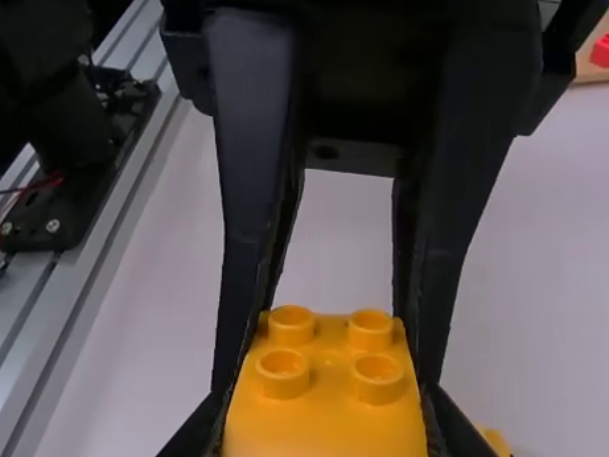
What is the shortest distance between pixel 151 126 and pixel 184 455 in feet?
1.407

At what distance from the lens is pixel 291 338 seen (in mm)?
96

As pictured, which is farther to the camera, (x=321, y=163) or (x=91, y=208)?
(x=91, y=208)

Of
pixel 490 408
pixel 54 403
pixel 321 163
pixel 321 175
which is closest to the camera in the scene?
pixel 321 163

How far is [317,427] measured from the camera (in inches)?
3.03

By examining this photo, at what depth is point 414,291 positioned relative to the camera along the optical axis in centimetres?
10.5

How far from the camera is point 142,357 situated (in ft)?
1.116

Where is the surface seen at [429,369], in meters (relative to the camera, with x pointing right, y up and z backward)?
(0.024, -0.027, -0.099)

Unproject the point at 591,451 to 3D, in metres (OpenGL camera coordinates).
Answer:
(0.139, -0.108, -0.245)

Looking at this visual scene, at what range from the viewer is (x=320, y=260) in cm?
36.1

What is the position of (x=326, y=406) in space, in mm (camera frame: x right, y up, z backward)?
(4, -28, -82)

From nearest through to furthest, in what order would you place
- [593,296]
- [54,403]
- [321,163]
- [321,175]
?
[321,163] < [593,296] < [54,403] < [321,175]

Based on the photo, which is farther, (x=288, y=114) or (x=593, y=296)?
(x=593, y=296)

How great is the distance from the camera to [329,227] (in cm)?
38.0

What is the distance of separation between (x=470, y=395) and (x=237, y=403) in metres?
0.229

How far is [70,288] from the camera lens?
0.351 m

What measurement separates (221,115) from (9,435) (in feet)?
0.940

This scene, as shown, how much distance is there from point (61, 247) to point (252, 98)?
1.016 ft

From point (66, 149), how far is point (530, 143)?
13.92 inches

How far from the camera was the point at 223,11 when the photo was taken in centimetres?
10.2

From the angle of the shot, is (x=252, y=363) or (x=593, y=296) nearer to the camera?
(x=252, y=363)

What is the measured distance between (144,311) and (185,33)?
0.280 metres

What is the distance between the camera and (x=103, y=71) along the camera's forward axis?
1.620 feet
